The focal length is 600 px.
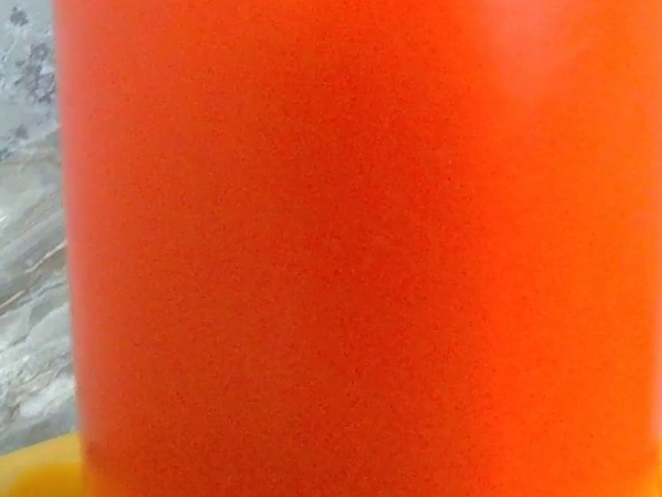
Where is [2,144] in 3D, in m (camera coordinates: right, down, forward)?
(-0.253, -0.081, 0.469)

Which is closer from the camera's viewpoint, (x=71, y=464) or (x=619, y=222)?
(x=619, y=222)

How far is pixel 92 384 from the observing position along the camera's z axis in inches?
2.28

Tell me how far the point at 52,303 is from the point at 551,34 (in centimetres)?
36.7

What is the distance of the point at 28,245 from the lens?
1.288ft

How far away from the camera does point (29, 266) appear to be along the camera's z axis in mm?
380

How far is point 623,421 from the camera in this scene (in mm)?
53

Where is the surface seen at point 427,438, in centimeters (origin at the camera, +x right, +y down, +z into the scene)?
(0.8, 1.5, 4.8)

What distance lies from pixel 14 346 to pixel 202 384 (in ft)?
1.105

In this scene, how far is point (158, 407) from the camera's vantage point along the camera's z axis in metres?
0.053

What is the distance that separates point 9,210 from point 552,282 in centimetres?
43.7

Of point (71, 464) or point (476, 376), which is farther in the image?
point (71, 464)

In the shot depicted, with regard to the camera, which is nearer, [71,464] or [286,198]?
[286,198]

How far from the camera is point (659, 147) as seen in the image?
2.00 inches

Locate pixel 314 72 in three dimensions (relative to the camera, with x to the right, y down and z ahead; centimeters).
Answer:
(-0.1, -1.3, 4.3)

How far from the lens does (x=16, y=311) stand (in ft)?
1.174

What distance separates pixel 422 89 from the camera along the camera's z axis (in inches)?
1.70

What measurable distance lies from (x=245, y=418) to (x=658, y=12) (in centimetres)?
4.8

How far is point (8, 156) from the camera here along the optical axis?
0.453 m
